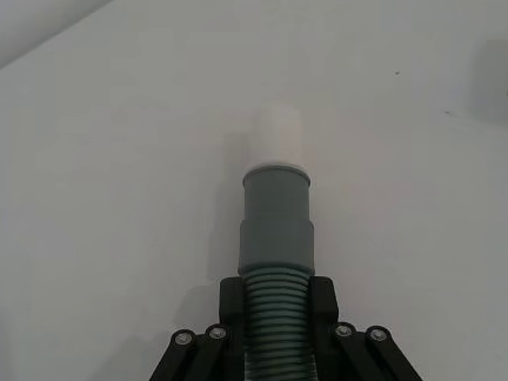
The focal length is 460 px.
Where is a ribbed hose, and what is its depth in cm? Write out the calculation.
Location: (280, 356)
Edge pixels: (246, 330), (307, 326)
Size in pixels = √((307 − 246)² + (330 − 326)²) = 61 px
Real size ≈ 2.0 cm
Depth = focal length × real size ÷ size in pixels = 460 × 2.0 ÷ 61 = 15.1 cm
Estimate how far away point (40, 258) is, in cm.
20.0
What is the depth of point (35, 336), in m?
0.19
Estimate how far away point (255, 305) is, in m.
0.16
